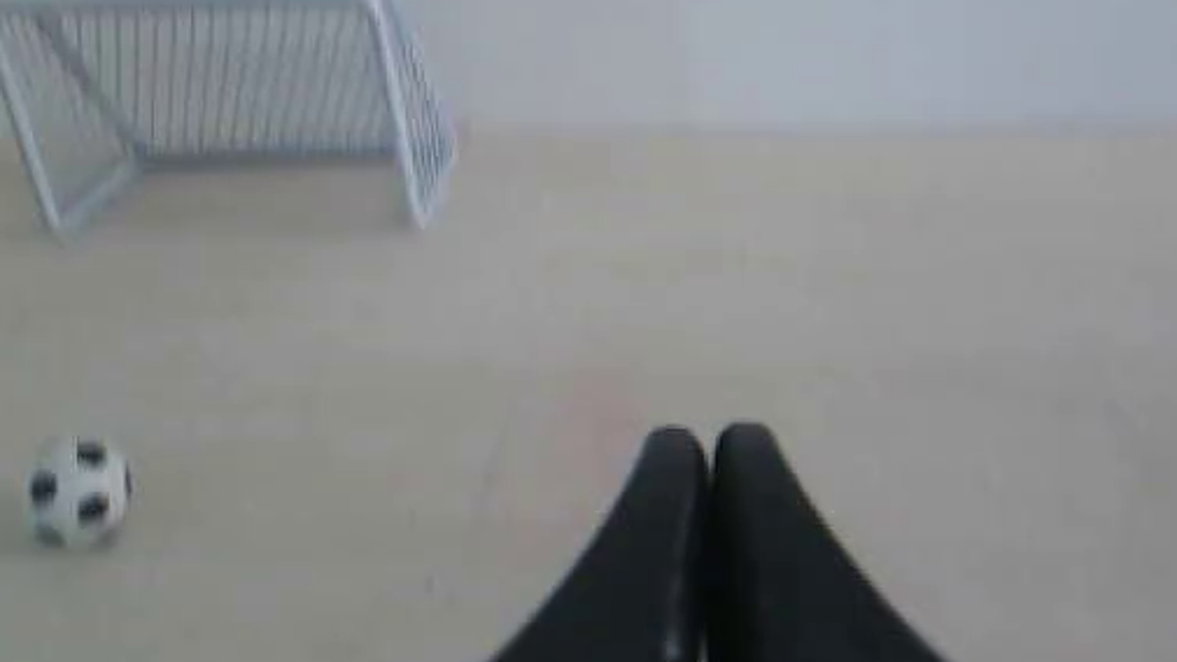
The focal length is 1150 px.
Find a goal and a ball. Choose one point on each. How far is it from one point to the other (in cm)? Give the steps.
Goal: at (213, 85), depth ≈ 67.2 cm
Ball: at (82, 493), depth ≈ 40.8 cm
Difference across the image ≈ 18.4 cm
Depth difference = 67.2 - 40.8 = 26.4 cm
Distance = √(difference across the image² + depth difference²) = √(18.4² + 26.4²) = 32.2 cm
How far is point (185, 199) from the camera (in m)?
0.654
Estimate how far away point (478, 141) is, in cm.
70.8
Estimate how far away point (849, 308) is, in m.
0.526
